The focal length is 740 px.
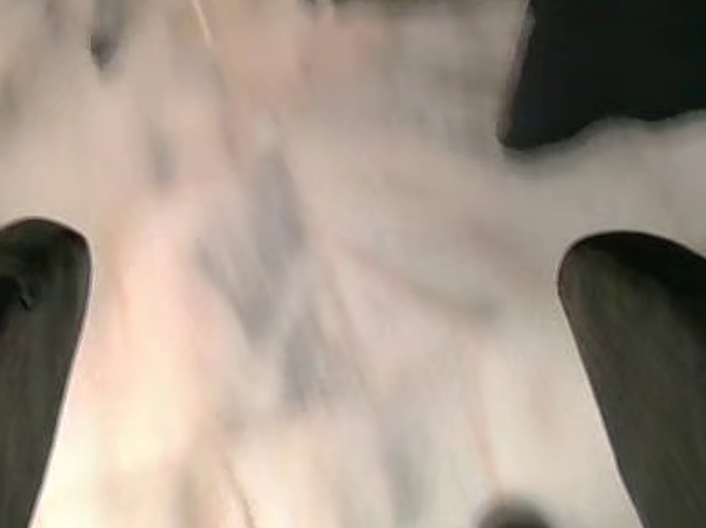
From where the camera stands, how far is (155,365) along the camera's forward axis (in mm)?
734

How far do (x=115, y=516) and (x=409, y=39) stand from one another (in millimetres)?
584

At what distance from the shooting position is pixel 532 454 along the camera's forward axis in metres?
0.660

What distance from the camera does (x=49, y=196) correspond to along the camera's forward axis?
31.49 inches

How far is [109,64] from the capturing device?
829 millimetres

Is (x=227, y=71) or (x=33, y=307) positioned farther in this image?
(x=227, y=71)

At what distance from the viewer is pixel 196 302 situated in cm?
74.5

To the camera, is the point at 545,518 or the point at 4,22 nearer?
the point at 545,518

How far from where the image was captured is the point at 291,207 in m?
0.763

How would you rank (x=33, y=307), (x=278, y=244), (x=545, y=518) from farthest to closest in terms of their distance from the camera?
1. (x=278, y=244)
2. (x=545, y=518)
3. (x=33, y=307)

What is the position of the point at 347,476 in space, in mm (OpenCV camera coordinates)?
(-6, 192, 680)

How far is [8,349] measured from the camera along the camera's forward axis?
0.217ft

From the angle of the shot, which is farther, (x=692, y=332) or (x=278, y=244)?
(x=278, y=244)

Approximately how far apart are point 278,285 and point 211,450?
17.2cm

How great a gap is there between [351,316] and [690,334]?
0.644 metres

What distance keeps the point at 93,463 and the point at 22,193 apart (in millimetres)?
317

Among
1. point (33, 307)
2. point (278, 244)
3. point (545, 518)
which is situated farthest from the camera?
point (278, 244)

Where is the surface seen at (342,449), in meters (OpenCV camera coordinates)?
(-0.011, 0.169, 0.685)

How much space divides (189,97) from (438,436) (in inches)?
17.77

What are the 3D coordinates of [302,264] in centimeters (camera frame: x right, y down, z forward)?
(-5.2, 0.0, 74.2)

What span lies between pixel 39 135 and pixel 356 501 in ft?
1.774

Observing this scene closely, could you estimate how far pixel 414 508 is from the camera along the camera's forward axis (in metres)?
0.665

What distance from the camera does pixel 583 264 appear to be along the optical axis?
0.099 metres
